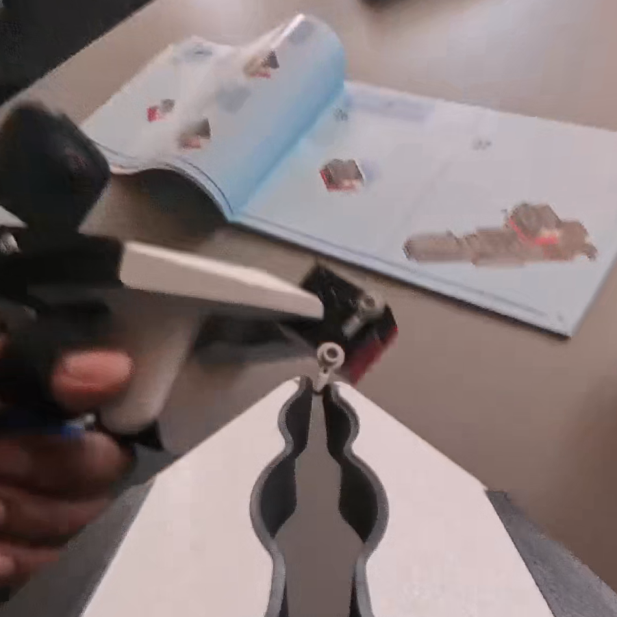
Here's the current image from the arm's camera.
**Question:** how far away is point 321,420 from point 388,123
Report lengths in centimetres.
**Answer:** 20

**Question:** Tell me the distance from the viewpoint to the brown table at 557,28. Report lengths in centimetres.
**Answer:** 38

**Question:** How far apart, point to point, are point 146,597 and the small grey lego pin at 329,359? Report lengths in centimetres.
**Answer:** 10

**Question:** How far away does point 146,597 sit from the point where this was shot? Report lengths in centimetres.
**Answer:** 7

**Question:** Q: distance between the brown table at 557,28 and the open instruction booklet at 379,163? Report lengths in centimetres.
**Answer:** 14

**Question:** Find the depth of point 388,123. Report lengths in centimetres.
**Answer:** 36

**Question:** Find the real distance, not the image one, between point 408,25 and point 151,470. Report lengths in centimetres.
**Answer:** 34

**Question:** Estimate the true distance between point 115,452 and point 46,23. Report lengths in centimetres.
**Answer:** 136

